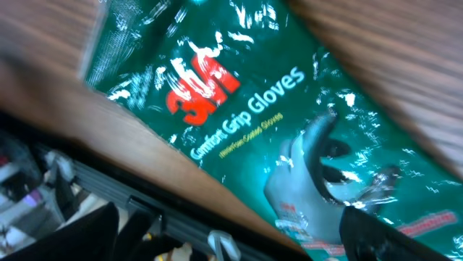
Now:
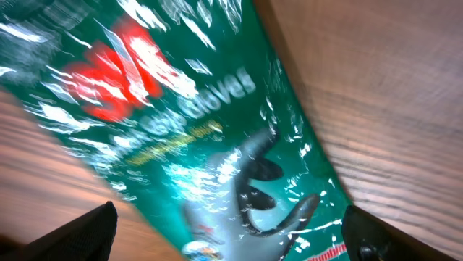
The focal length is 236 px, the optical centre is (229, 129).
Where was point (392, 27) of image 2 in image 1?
out of view
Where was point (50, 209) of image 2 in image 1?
[115, 117]
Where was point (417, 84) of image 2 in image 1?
out of view
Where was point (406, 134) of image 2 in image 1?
out of view
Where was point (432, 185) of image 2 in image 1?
out of view
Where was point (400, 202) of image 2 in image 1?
out of view
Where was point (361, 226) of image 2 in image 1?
on the gripper
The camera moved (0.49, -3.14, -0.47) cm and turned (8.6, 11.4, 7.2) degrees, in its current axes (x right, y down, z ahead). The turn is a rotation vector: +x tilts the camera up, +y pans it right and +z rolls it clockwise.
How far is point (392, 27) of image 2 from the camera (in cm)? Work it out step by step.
Same point in image 1: out of view, so can't triangulate
Estimated depth ≈ 10.4 cm
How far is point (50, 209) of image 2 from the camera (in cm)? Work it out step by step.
Same point in image 1: (115, 117)
Lens distortion: small
With the camera's turn undone = (115, 117) rotated by (-8.6, -11.4, -7.2) degrees = (50, 173)
Parallax in y = 173 - 209 = -36 px
Pixels from centre = 173 - 129 = 44 px
Depth = (focal length × move down - pixels from centre × move ahead) / parallax = (236 × (-3.14) - 44 × (-0.47)) / (-36) = (-741.04 - (-20.68)) / (-36) = -720.36 / (-36) = 20.0 cm
